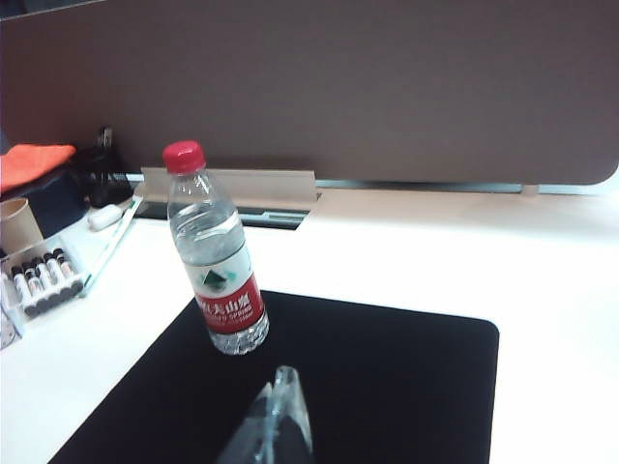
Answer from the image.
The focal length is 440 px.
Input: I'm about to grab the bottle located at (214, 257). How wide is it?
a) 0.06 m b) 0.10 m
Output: a)
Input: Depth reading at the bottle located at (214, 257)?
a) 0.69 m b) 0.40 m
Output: b)
